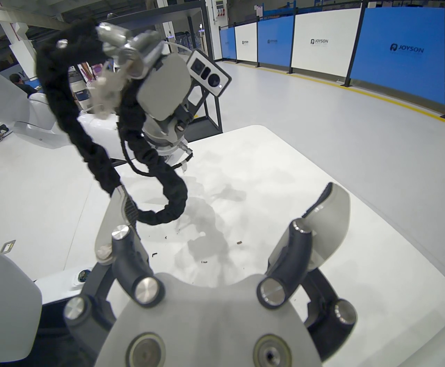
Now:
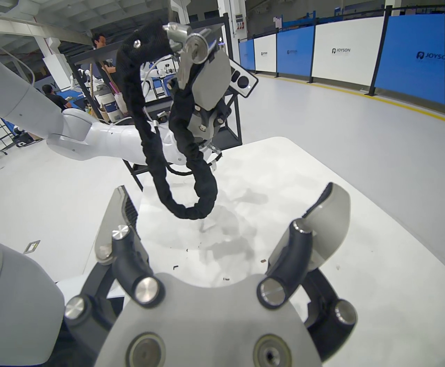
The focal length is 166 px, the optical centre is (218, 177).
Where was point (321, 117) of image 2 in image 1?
[300, 107]
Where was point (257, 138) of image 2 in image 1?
[238, 126]
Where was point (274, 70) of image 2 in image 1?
[255, 59]
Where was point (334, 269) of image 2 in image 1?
hidden
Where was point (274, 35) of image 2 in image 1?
[254, 24]
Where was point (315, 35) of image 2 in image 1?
[295, 25]
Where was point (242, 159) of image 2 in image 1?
[221, 147]
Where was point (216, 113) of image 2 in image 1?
moved
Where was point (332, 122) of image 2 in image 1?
[310, 112]
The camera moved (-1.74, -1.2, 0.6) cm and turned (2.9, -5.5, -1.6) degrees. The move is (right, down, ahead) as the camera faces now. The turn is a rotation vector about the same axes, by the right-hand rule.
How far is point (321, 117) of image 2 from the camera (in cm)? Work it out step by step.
In image 1: (300, 107)
Lens distortion: small
Corrected for the turn = (300, 107) rotated by (-2.9, 5.5, 1.6) degrees = (321, 116)
Parallax in y = 116 − 117 = -1 px, too small to triangulate
Depth by eye ≈ 234.9 cm
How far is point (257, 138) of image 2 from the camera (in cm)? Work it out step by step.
In image 1: (238, 126)
Lens distortion: small
Corrected for the turn = (238, 126) rotated by (-2.9, 5.5, 1.6) degrees = (255, 135)
Parallax in y = 135 − 138 = -3 px, too small to triangulate
Depth by eye ≈ 219.3 cm
